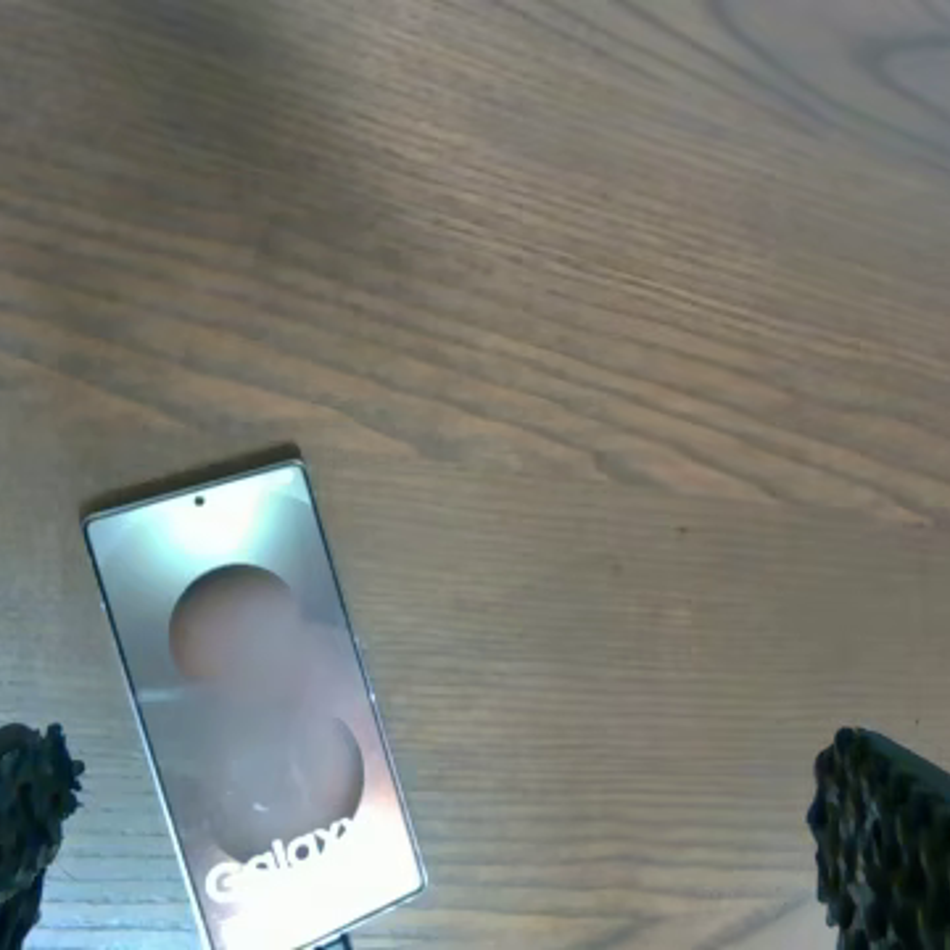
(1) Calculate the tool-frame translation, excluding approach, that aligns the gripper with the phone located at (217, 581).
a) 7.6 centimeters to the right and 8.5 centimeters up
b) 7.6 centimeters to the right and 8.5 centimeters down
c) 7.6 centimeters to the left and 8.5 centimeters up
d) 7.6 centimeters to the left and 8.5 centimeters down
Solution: d) 7.6 centimeters to the left and 8.5 centimeters down
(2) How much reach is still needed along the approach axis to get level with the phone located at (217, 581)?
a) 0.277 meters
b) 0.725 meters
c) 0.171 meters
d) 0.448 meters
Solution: c) 0.171 meters
